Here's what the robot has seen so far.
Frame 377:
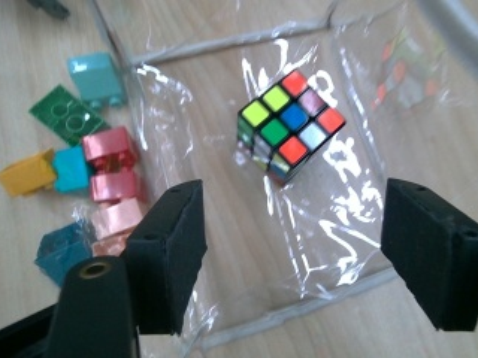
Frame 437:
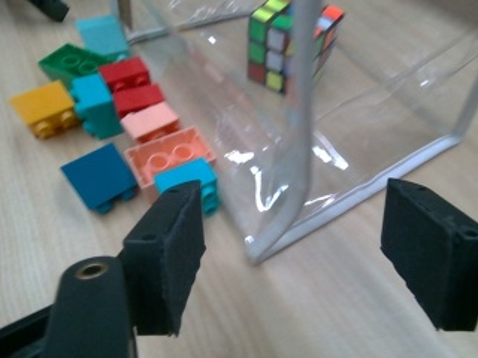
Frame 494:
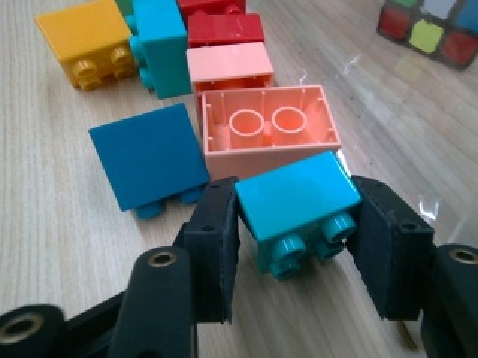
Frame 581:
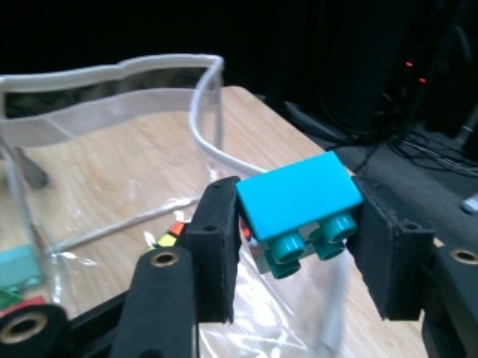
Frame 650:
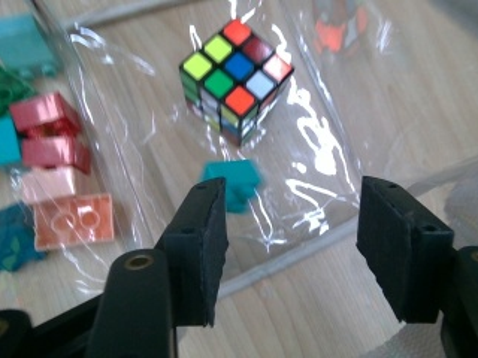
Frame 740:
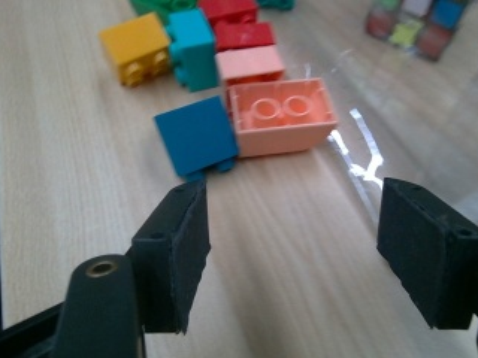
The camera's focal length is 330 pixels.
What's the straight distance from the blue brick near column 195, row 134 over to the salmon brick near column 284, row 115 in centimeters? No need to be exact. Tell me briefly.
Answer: Roughly 4 centimeters in a straight line.
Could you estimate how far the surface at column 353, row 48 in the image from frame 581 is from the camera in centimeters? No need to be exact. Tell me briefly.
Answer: Maybe 151 centimeters.
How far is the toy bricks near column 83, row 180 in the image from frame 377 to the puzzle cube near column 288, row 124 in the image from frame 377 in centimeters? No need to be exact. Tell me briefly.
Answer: 15 centimeters or so.
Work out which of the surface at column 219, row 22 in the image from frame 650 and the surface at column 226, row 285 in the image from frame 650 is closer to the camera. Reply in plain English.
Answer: The surface at column 226, row 285 in the image from frame 650.
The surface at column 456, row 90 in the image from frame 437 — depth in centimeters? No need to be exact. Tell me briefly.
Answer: Looks like 29 centimeters.
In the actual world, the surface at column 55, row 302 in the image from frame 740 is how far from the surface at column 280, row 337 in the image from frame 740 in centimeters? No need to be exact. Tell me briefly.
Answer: Approximately 9 centimeters.
